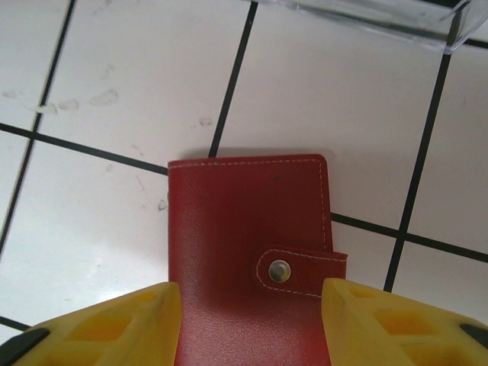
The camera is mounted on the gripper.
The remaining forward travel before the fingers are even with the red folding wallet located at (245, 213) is 5.0 centimeters.
